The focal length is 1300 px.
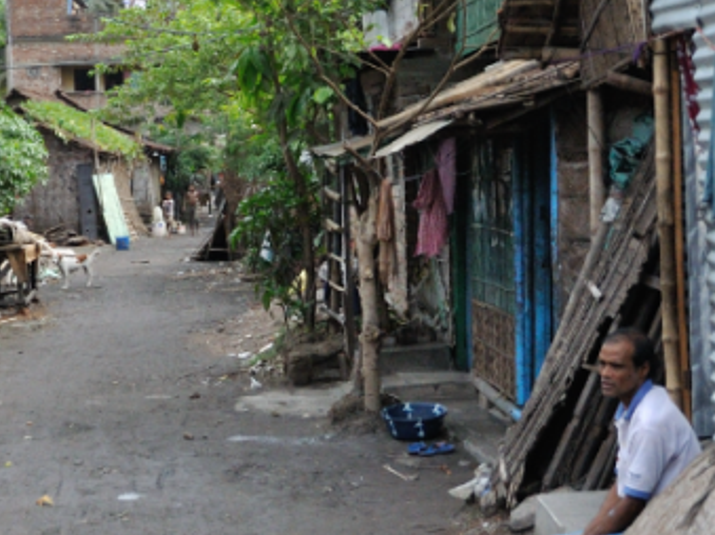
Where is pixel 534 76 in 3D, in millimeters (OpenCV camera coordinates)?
(1197, -1304, 8920)

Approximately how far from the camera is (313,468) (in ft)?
32.1

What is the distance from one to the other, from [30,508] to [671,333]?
433 centimetres

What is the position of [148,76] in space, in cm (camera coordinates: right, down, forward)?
(-448, -409, 2739)

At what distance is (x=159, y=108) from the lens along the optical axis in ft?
152

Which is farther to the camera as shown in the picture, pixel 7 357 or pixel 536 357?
pixel 7 357

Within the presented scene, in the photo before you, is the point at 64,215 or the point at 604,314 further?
the point at 64,215

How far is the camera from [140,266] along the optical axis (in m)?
30.5

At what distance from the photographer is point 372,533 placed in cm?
790

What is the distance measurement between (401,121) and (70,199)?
2988 centimetres

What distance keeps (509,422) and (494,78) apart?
281 centimetres

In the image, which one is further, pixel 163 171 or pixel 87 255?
pixel 163 171

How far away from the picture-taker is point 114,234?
37.7 meters

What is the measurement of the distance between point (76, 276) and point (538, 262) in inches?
722

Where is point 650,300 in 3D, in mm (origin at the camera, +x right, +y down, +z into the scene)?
(1664, 183, 7573)

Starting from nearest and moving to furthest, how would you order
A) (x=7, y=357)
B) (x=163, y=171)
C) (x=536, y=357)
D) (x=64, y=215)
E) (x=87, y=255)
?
(x=536, y=357) < (x=7, y=357) < (x=87, y=255) < (x=64, y=215) < (x=163, y=171)

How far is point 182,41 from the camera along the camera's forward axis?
2548cm

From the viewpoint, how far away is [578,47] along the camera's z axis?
8.83m

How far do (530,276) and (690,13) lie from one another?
3888 mm

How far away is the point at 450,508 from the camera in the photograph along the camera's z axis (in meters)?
8.48

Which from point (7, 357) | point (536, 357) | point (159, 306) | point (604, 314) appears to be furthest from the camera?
point (159, 306)

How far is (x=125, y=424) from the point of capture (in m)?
11.6

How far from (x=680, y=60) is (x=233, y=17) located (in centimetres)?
1393
